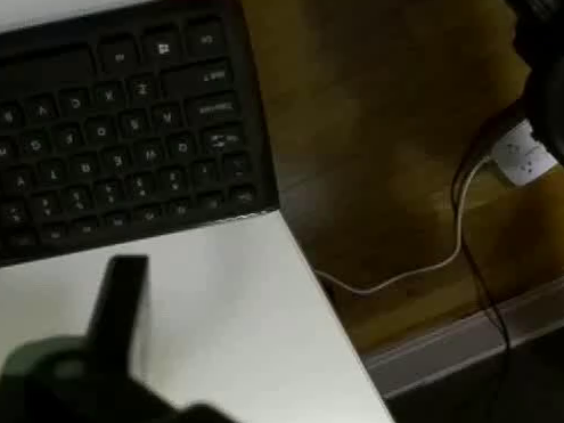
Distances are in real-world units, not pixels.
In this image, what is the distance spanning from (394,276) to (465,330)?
16.6 cm

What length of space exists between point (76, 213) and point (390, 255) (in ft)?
3.557

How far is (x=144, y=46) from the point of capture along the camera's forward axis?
0.445 metres

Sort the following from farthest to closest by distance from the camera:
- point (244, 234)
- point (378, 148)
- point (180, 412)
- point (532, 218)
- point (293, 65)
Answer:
1. point (532, 218)
2. point (378, 148)
3. point (293, 65)
4. point (244, 234)
5. point (180, 412)

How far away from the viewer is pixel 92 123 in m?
0.462

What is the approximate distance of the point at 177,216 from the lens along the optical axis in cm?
49.7

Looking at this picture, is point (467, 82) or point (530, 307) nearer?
point (467, 82)

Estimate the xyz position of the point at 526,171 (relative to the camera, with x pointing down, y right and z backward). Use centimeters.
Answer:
(-6.6, 40.1, -142.1)

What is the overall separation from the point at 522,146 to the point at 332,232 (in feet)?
1.127

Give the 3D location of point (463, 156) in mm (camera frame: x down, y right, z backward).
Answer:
(-93, 302, -1438)

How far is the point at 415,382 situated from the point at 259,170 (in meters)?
1.117

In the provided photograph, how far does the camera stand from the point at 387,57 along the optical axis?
4.365 ft

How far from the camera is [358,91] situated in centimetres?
135.1

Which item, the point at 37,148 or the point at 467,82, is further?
the point at 467,82

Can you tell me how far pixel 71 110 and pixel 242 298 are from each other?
0.583 feet

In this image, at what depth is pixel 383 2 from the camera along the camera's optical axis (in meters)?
1.286

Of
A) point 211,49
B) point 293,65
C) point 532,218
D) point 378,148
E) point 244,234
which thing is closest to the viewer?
point 211,49

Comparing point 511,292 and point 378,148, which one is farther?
point 511,292

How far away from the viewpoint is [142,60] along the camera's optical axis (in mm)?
449

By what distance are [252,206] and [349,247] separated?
3.312ft

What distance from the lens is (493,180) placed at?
1.464 m

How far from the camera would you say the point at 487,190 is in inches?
57.99

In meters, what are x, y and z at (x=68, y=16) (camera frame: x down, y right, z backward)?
(-0.106, -0.116, -0.446)
